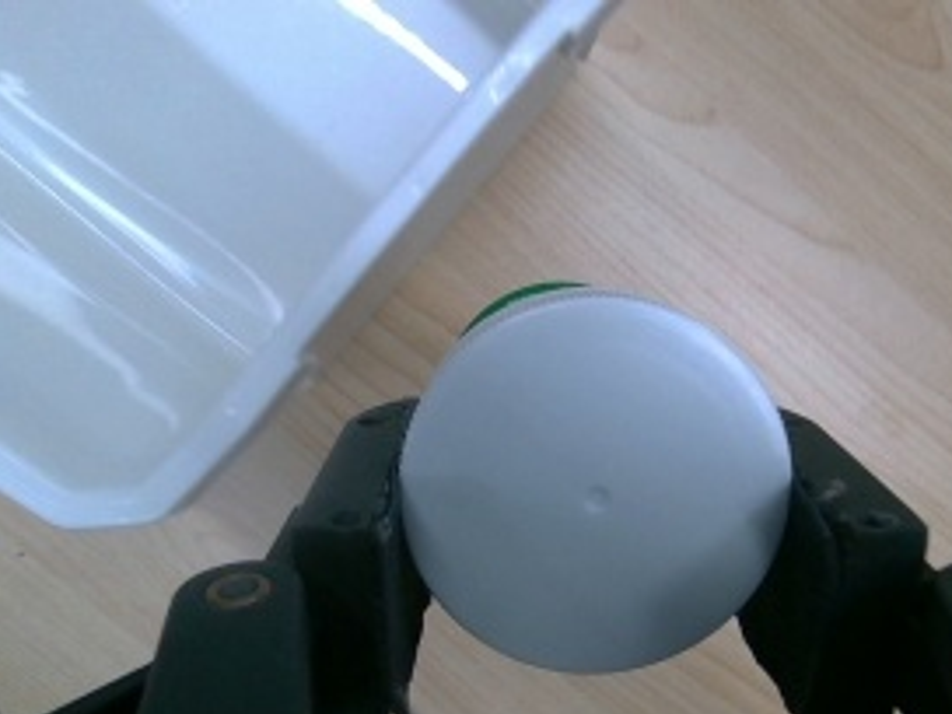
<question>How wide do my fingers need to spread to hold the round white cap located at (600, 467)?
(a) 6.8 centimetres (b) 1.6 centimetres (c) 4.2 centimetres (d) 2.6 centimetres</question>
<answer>(c) 4.2 centimetres</answer>
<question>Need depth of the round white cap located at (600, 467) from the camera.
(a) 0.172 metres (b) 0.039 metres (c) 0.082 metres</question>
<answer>(c) 0.082 metres</answer>
